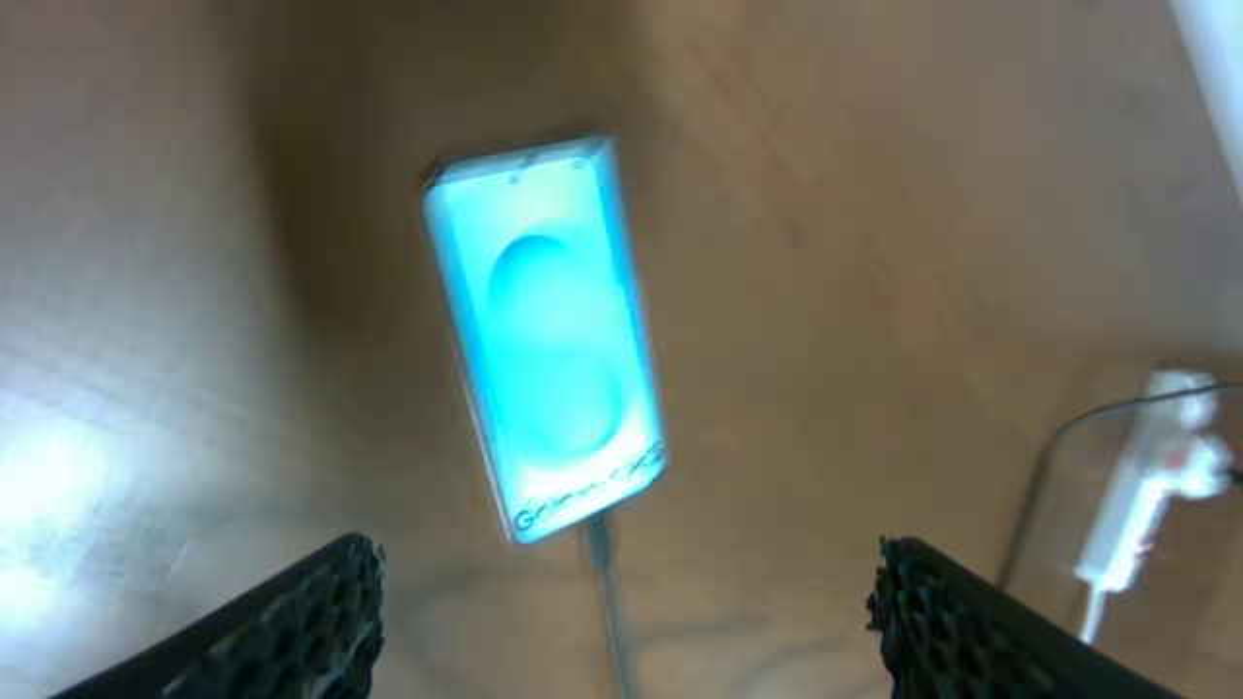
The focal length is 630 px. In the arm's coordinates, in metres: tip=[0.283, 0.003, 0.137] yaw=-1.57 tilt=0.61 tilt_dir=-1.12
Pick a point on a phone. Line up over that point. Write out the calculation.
Phone: pixel (525, 214)
Where the gripper would land: (395, 372)
Error right in the picture ≈ 0.045 m
Error up in the picture ≈ 0.054 m
Picture right, in the arm's axes = (cos(yaw), sin(yaw)) = (cos(-1.57), sin(-1.57)) = (0.001, -1.000)
Picture up, in the arm's axes = (-sin(yaw), cos(yaw)) = (1.000, 0.001)
Move = error right × picture right + error up × picture up = 0.045 × (0.001, -1.000) + 0.054 × (1.000, 0.001) = (0.054, -0.045) m
Goal = tip + move = (0.283, 0.003) + (0.054, -0.045) = (0.337, -0.042) m
Distance to move = √(0.054² + (-0.045)²) = 0.070 m
Lined up before the move (within 0.02 m)? 0.070 ≥ 0.02, so no
